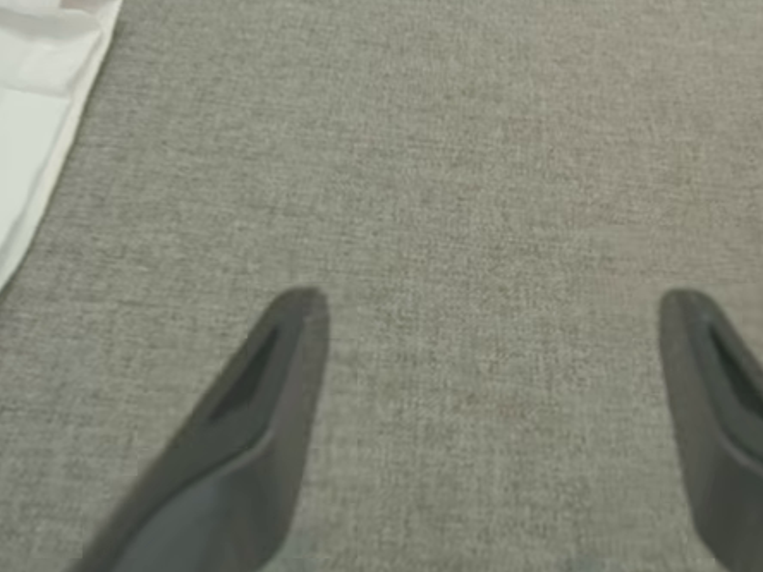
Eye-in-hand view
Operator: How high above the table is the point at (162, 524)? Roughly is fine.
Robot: 62 millimeters
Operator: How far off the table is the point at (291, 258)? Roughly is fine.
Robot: 0 millimeters
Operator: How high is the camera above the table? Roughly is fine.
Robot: 133 millimeters
